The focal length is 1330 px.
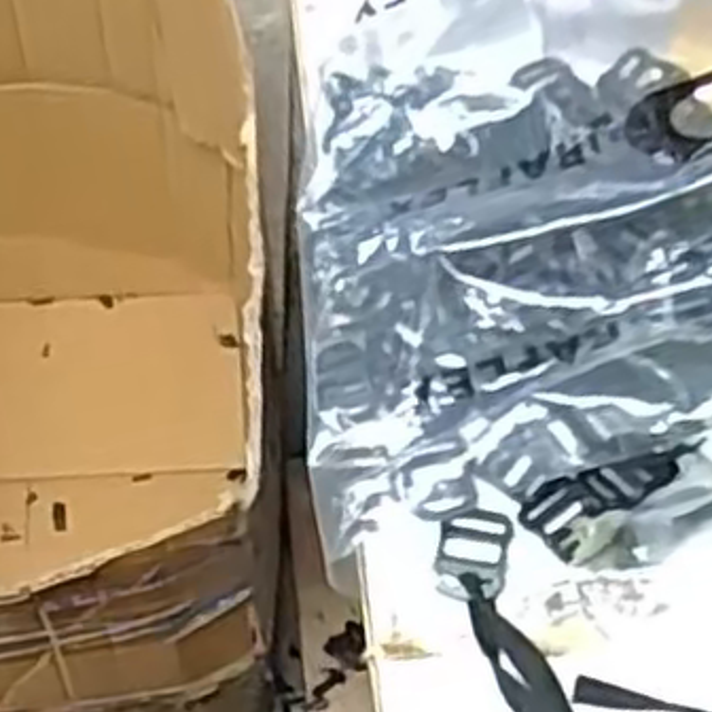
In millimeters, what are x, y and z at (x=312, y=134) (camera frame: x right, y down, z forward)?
(-20, -96, 607)

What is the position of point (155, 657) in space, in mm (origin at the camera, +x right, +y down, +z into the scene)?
(-140, 211, 912)

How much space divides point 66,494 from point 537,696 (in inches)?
35.88

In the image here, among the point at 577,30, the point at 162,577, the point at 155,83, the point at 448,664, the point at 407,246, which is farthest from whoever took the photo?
the point at 155,83

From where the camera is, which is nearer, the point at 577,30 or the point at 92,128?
the point at 577,30

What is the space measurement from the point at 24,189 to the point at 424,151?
0.822 meters

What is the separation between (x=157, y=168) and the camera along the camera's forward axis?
4.266 ft

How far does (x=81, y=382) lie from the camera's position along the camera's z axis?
138.1cm

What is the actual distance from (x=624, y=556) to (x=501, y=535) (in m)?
0.045

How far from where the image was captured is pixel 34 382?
54.28 inches

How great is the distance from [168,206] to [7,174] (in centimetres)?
15.9

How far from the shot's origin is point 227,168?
1.299 metres

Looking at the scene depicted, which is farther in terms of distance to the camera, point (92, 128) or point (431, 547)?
point (92, 128)

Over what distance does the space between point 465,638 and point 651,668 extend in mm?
71

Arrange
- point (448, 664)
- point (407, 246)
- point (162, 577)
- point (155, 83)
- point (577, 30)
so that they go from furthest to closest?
point (155, 83) > point (162, 577) > point (577, 30) > point (407, 246) > point (448, 664)

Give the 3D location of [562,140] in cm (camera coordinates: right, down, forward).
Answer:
(7.8, -8.0, 54.2)

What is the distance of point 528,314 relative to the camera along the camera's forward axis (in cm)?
51.7

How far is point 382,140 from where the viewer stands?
0.584 m

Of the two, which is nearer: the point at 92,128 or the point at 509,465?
the point at 509,465

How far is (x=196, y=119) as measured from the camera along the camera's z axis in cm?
125.9

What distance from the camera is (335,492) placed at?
511 millimetres

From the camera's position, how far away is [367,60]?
1.974 feet

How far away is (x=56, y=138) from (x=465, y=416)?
2.772ft
